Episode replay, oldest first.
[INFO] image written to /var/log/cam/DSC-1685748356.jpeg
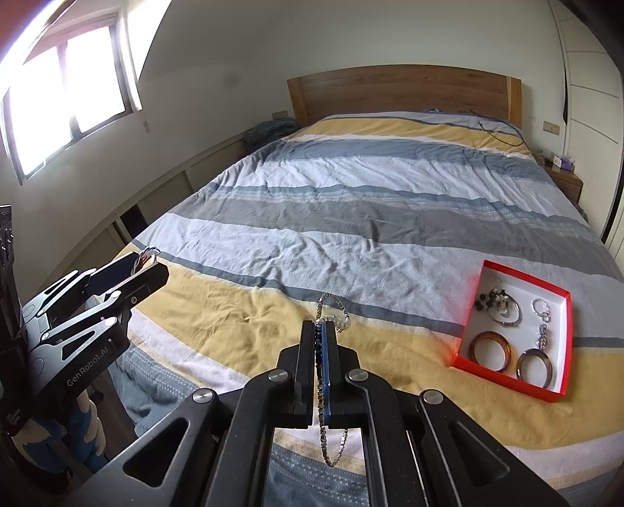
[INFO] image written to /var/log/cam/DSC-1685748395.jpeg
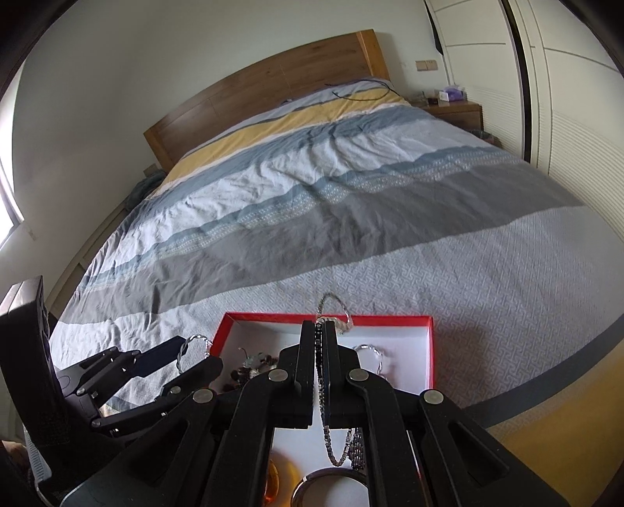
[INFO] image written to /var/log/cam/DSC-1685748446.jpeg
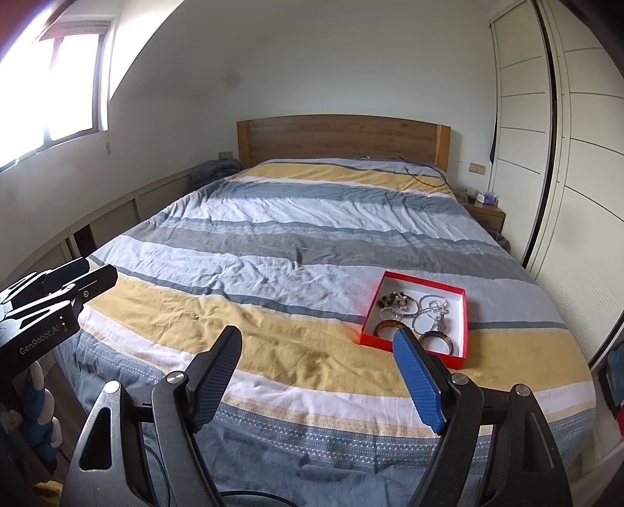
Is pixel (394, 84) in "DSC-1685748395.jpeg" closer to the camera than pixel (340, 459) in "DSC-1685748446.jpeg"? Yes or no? No.
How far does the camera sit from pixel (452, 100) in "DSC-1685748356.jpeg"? 120.2 cm.
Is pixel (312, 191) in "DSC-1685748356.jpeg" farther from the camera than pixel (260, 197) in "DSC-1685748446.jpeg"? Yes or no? No.
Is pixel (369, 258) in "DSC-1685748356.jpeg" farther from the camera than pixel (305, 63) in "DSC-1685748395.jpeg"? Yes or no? No.
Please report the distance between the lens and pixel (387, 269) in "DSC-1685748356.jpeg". 44.5 cm.
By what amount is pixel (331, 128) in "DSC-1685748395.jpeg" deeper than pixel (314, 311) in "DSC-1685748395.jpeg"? 59.2 cm.
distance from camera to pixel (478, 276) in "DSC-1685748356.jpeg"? 37.7 cm.
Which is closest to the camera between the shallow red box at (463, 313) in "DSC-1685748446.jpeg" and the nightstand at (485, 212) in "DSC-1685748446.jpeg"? The shallow red box.
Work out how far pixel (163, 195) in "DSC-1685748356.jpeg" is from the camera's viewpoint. 137.6 cm.
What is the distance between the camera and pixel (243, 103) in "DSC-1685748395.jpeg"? 130.6 cm.
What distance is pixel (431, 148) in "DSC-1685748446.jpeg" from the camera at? 164.9 cm.
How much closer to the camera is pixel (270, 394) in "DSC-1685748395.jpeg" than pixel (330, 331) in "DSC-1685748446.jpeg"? 38.6 cm.
